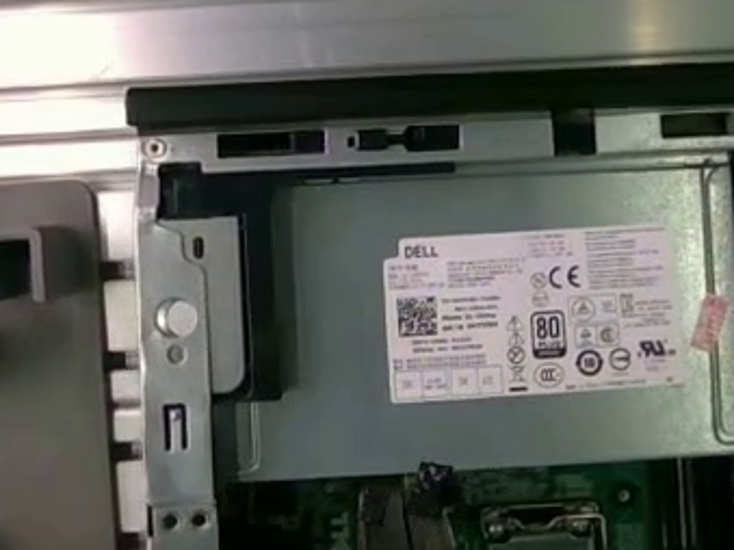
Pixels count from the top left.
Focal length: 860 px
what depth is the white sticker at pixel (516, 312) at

about 222 millimetres

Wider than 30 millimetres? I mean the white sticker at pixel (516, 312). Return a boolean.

true

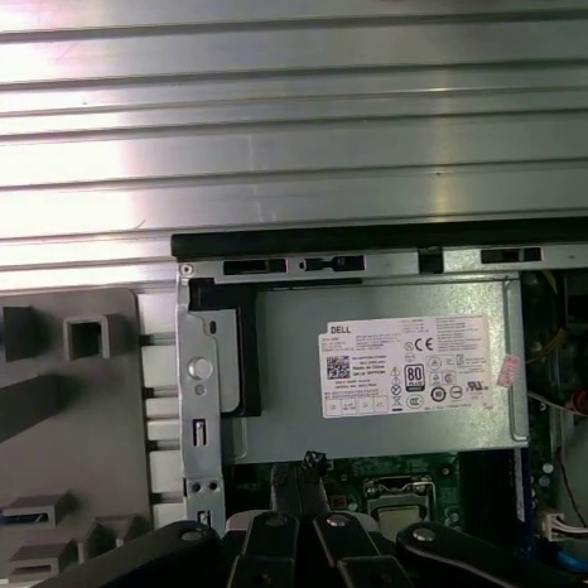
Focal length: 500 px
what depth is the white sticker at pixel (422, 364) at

about 223 millimetres

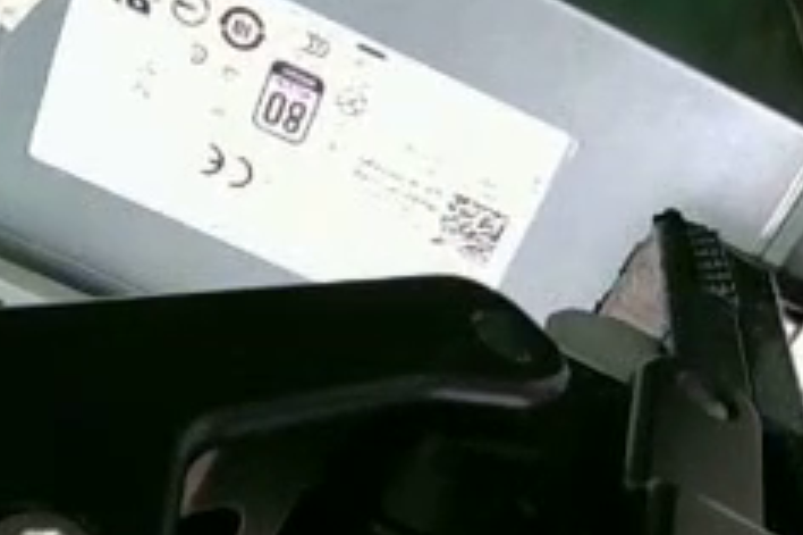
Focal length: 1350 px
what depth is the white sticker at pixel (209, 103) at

about 210 millimetres

